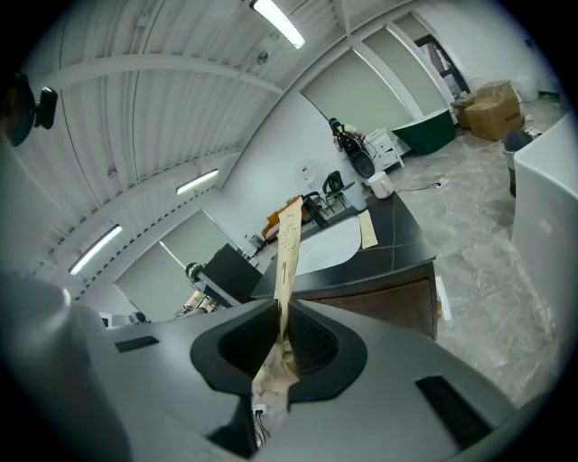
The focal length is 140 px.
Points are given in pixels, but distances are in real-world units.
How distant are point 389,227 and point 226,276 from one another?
46.37 inches

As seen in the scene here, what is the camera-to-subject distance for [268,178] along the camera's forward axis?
377.7 centimetres

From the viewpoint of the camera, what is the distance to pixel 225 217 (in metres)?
4.624

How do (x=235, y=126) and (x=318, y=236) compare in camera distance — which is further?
(x=235, y=126)

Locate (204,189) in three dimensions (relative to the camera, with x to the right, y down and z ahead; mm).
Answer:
(-2805, -1466, 4131)

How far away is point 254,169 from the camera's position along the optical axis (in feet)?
12.415

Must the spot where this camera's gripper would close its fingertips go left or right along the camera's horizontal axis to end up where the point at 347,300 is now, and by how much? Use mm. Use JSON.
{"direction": "right", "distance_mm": 215}

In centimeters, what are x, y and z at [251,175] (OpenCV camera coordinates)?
(-108.5, -173.1, 393.0)

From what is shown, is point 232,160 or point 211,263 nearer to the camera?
point 211,263

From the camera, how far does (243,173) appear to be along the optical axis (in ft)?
13.146

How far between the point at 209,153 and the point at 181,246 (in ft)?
9.069

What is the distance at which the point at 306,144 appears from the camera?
2910mm

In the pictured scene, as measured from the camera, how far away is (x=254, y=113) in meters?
2.558

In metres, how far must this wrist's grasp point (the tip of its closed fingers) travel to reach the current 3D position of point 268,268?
0.778

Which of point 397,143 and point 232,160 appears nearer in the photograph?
point 397,143

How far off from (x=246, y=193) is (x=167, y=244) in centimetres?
291.6

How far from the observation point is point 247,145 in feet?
11.248

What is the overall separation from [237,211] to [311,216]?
4712 millimetres

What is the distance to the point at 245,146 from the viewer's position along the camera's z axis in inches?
130.95

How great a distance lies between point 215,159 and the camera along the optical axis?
276.1 cm

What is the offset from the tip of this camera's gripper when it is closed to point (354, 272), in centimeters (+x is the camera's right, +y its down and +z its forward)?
(20.5, 6.5, 26.3)

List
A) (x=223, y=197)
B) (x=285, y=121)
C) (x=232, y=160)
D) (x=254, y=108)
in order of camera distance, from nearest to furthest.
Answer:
(x=254, y=108) → (x=285, y=121) → (x=232, y=160) → (x=223, y=197)

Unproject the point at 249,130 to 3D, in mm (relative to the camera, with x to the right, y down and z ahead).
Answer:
(-959, -2621, 2978)

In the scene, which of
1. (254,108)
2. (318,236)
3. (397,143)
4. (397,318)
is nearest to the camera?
(397,318)

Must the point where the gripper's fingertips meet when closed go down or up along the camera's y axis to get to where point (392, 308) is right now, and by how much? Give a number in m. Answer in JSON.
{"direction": "down", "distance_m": 0.208}

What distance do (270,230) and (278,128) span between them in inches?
113.56

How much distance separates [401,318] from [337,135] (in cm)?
248.8
